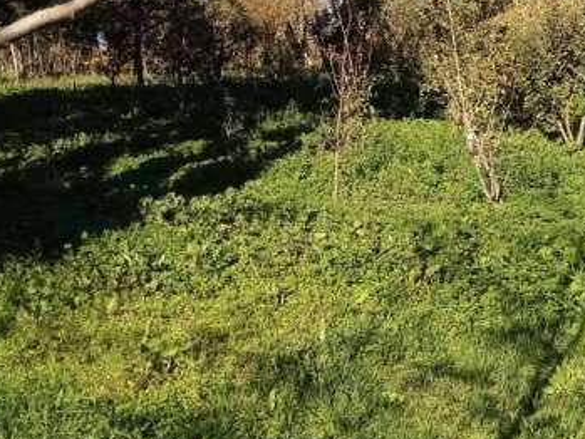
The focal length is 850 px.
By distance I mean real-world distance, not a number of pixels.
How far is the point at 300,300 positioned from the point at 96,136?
8.20 meters

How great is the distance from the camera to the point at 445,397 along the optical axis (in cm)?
546

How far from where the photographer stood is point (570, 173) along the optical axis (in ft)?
40.6

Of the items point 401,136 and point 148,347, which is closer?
point 148,347

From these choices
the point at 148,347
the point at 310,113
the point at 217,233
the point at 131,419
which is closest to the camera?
the point at 131,419

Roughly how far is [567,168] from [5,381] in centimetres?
947

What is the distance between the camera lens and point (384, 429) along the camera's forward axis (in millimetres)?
4993

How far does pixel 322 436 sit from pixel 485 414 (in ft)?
3.48

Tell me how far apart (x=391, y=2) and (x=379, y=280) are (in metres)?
24.1

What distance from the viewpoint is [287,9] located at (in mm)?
30135

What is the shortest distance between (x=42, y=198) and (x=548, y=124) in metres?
9.86

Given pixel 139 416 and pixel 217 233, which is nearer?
pixel 139 416

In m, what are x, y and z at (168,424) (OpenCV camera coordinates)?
(-0.70, 1.17, 5.03)

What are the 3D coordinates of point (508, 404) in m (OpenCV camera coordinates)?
(1.36, 1.16, 5.35)

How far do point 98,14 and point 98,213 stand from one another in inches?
534

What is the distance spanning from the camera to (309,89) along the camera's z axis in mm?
23607

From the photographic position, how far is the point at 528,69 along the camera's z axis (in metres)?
15.7

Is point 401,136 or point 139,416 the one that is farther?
point 401,136

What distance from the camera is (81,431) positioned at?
4.90 m

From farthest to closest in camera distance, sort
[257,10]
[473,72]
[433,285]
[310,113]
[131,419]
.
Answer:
[257,10] → [310,113] → [473,72] → [433,285] → [131,419]

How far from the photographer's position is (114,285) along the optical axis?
755 cm

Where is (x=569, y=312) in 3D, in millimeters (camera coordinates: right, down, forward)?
(2231, 751, 6795)

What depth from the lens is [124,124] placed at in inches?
632
